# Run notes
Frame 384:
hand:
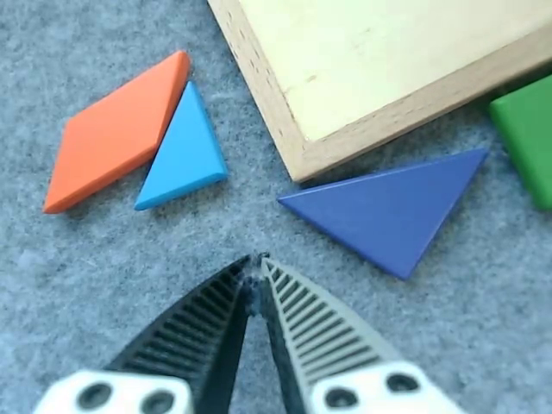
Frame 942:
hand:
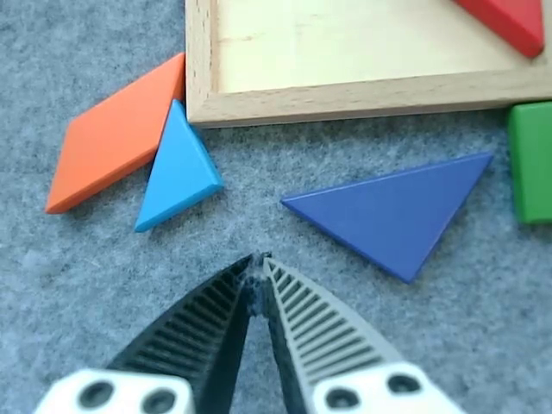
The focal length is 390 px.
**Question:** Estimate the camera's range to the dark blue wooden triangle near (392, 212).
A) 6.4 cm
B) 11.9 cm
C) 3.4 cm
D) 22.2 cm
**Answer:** B) 11.9 cm

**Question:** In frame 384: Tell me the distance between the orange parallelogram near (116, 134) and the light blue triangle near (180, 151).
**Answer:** 2.4 cm.

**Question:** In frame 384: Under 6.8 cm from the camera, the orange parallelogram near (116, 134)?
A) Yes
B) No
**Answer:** B) No

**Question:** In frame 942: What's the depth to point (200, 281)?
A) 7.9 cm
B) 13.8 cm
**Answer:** B) 13.8 cm

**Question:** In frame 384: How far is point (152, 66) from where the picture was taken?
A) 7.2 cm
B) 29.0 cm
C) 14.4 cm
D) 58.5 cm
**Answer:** C) 14.4 cm

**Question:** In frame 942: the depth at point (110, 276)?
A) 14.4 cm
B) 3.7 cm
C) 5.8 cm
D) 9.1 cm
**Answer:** A) 14.4 cm

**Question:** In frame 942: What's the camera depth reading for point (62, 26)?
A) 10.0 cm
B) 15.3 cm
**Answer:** B) 15.3 cm

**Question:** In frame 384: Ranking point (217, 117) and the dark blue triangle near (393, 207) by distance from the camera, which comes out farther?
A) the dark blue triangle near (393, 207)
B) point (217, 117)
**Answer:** B) point (217, 117)

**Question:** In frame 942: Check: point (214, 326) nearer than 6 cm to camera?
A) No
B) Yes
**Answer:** A) No

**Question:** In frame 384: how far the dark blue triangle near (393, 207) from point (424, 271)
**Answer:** 2.5 cm.

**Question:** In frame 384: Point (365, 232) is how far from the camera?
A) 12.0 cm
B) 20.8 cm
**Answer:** A) 12.0 cm

